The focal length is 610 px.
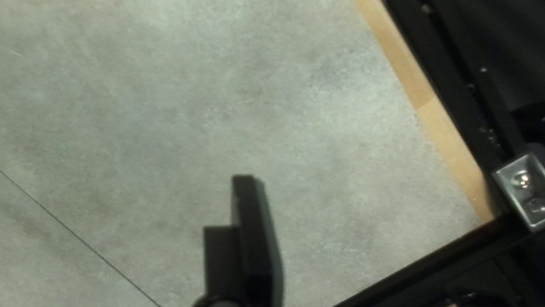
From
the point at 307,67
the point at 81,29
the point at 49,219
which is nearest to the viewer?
the point at 81,29

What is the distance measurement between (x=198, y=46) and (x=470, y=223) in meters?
0.162

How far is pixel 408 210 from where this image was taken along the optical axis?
0.989 feet

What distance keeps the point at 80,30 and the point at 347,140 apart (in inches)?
4.84

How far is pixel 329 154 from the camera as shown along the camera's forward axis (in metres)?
0.278

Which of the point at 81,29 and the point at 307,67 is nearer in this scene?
the point at 81,29

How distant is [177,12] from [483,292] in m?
0.197

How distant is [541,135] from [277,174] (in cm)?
15.0

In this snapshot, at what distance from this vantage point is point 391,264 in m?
0.319

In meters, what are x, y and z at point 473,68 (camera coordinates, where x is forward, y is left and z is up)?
(0.267, -0.083, 0.035)

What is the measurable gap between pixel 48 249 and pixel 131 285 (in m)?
0.046

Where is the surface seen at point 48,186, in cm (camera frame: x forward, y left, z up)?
(26.8, 10.2, -1.5)

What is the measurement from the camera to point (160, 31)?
0.780 feet

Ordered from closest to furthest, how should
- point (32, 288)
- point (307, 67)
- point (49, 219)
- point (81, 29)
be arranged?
point (81, 29) < point (307, 67) < point (49, 219) < point (32, 288)

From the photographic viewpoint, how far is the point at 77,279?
29.8 centimetres

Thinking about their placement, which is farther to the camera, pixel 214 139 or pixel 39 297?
pixel 39 297

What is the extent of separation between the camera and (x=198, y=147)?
0.877 feet

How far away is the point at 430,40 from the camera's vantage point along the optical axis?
0.260 metres

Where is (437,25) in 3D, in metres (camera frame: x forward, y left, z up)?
(0.258, -0.066, 0.051)

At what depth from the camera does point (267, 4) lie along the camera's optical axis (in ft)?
0.782

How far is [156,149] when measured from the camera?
26.5cm

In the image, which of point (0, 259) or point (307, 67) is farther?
point (0, 259)
